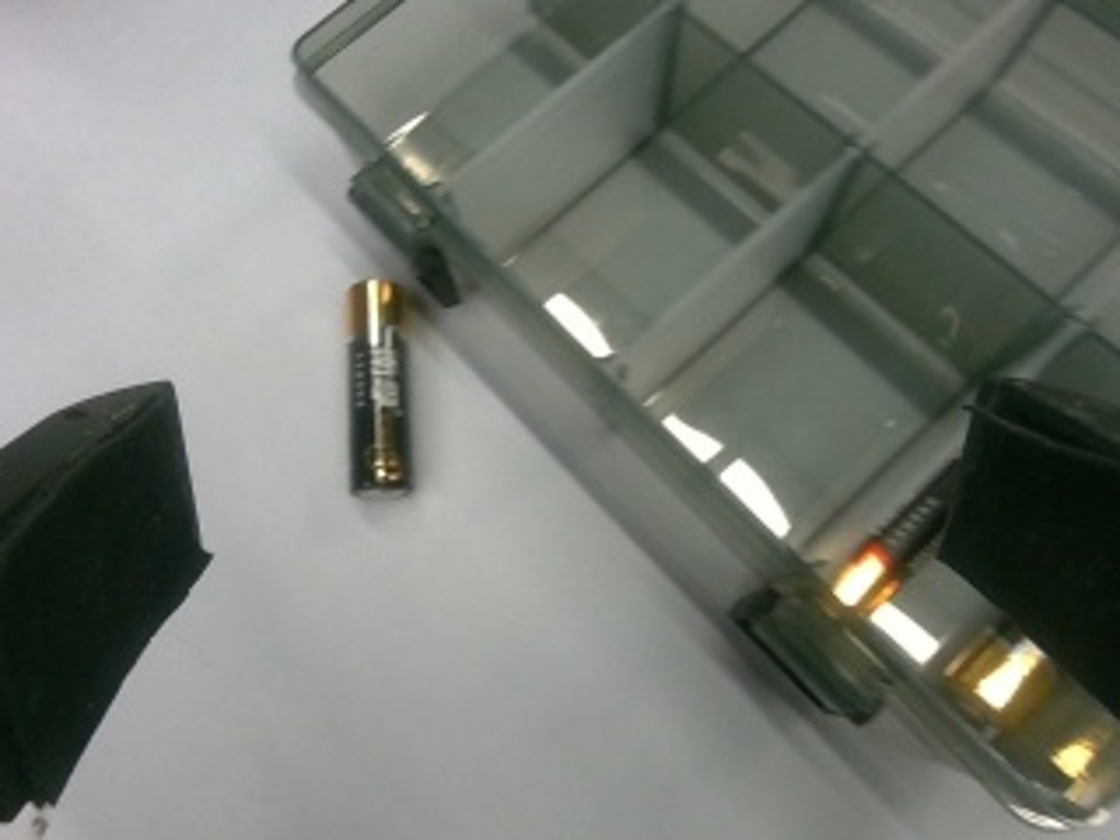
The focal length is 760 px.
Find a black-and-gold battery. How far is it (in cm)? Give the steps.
Pixel: (376, 302)
Edge pixels: (377, 281), (381, 494)
Span in the image = √((381 − 377)² + (494 − 281)²) = 213 px
True span ≈ 4.9 cm
Depth = focal length × true span / span in the image = 760 × 4.9 / 213 = 17.5 cm
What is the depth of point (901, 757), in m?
0.149
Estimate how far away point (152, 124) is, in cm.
20.7
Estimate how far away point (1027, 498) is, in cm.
7.5
